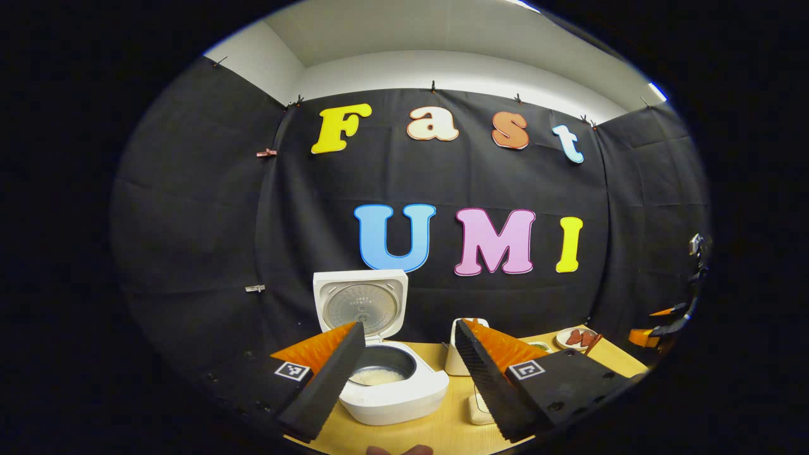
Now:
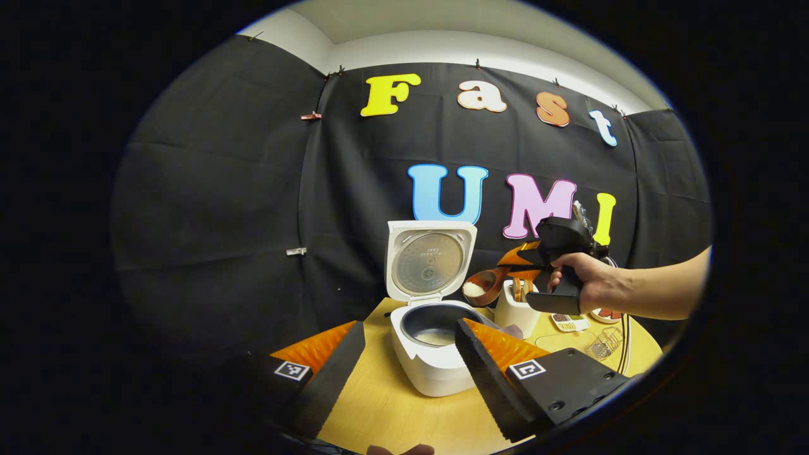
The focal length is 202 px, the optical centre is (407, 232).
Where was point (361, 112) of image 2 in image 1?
[312, 149]
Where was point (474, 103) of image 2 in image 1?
[424, 133]
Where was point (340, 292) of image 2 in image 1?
[299, 328]
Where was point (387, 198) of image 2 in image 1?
[335, 239]
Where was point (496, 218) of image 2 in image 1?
[446, 257]
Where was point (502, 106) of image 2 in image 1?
[453, 133]
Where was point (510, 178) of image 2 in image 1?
[460, 214]
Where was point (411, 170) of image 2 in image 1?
[357, 211]
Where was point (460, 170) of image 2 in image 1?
[406, 209]
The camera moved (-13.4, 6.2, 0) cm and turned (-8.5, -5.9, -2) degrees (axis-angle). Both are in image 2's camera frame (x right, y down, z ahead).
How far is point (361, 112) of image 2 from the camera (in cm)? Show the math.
Match in image 1: (312, 149)
Lens distortion: too large to triangulate
Depth by eye ≈ 78.6 cm
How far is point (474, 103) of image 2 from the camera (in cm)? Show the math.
Match in image 1: (424, 133)
Lens distortion: too large to triangulate
Depth by eye ≈ 70.4 cm
